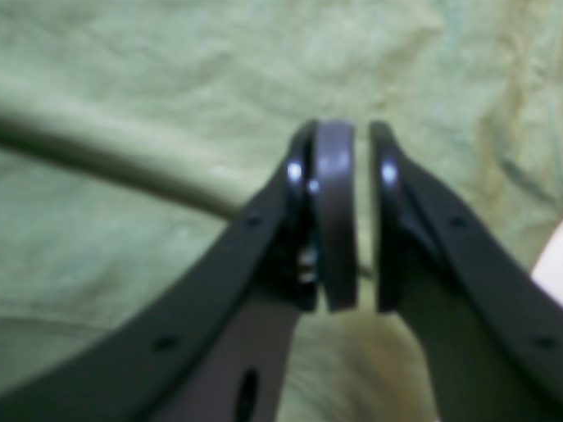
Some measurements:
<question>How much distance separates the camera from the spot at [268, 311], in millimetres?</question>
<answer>around 82 mm</answer>
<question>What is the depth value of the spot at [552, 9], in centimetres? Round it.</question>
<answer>around 20 cm</answer>
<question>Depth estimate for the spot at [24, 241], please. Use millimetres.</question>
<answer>around 150 mm</answer>
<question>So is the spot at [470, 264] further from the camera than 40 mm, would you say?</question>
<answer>yep</answer>
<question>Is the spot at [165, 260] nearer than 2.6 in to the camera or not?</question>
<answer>nope</answer>
